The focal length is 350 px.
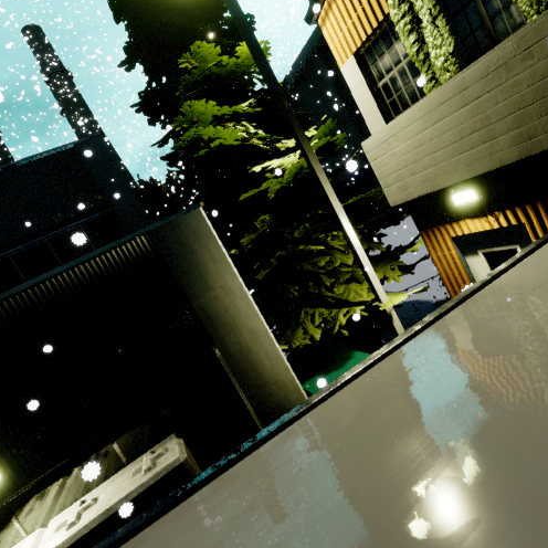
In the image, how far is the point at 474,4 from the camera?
4.62m

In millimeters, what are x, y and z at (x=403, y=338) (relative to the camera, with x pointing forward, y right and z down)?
(1569, 589, 290)

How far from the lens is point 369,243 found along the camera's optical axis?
8707mm

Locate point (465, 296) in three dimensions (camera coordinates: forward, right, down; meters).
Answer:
(1.70, 0.95, 0.11)

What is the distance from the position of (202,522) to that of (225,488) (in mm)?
120

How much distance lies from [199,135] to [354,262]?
537 cm

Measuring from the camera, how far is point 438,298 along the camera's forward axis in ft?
35.2

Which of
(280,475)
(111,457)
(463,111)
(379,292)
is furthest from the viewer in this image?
(379,292)

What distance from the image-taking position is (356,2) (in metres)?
5.99

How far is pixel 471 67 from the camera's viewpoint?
15.6 ft

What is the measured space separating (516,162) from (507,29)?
178 centimetres

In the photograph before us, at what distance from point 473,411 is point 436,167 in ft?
19.7

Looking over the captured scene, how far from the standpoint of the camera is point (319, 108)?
32.0m

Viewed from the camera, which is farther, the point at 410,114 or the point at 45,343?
the point at 410,114

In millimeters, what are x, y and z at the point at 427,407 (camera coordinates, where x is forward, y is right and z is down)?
(1090, 481, 415)

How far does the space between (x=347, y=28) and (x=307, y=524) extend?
7696mm

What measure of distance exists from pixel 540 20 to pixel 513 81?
0.68 m

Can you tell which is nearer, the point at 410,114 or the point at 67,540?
the point at 67,540

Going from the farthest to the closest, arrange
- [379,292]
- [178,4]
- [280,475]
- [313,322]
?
[178,4], [313,322], [379,292], [280,475]

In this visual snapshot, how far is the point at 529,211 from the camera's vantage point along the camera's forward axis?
524cm

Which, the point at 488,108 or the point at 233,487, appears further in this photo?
the point at 488,108

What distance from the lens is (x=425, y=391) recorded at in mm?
1167

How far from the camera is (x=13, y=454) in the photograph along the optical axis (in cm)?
526
